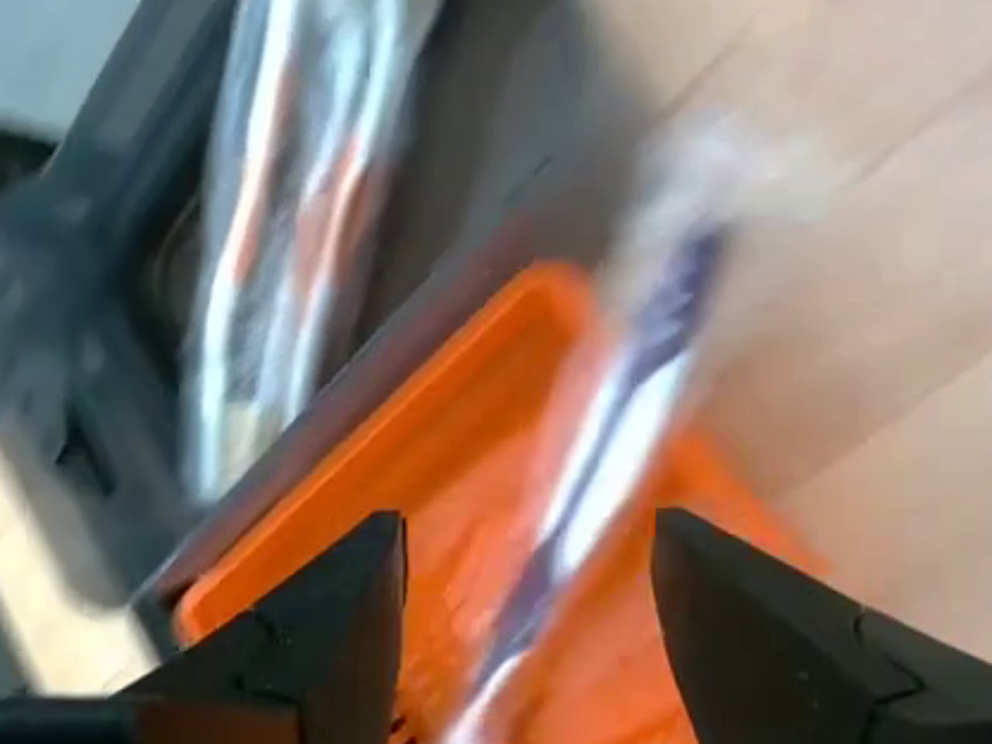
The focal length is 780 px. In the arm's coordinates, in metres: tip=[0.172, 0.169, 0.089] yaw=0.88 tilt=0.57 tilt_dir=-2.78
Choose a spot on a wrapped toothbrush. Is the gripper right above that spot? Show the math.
Wrapped toothbrush: at (578, 501)
Where the gripper would land: (620, 484)
Error right in the picture ≈ -0.010 m
Error up in the picture ≈ -0.004 m
Picture right, in the arm's axes = (cos(yaw), sin(yaw)) = (cos(0.88), sin(0.88)) = (0.637, 0.771)
Picture up, in the arm's axes = (-sin(yaw), cos(yaw)) = (-0.771, 0.637)
Move = error right * picture right + error up * picture up = -0.010 * (0.637, 0.771) + (-0.004) * (-0.771, 0.637) = (-0.003, -0.010) m
Goal = tip + move = (0.172, 0.169) + (-0.003, -0.010) = (0.169, 0.159) m
Distance to move = sqrt((-0.003)^2 + (-0.010)^2) = 0.010 m
Lined up (within 0.02 m)? 0.010 < 0.02, so yes
